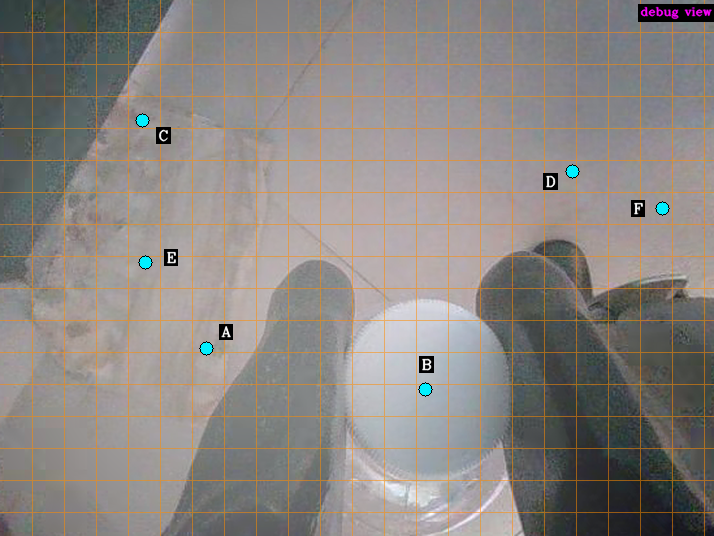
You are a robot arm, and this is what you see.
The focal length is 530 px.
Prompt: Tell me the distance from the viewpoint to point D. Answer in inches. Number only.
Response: 21.8

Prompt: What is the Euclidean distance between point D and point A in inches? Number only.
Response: 19.9

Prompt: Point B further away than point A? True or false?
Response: false

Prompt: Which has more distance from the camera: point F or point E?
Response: point E

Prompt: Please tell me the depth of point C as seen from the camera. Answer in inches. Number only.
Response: 26.9

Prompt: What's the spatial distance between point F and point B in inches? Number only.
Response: 21.8

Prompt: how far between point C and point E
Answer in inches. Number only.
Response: 7.2

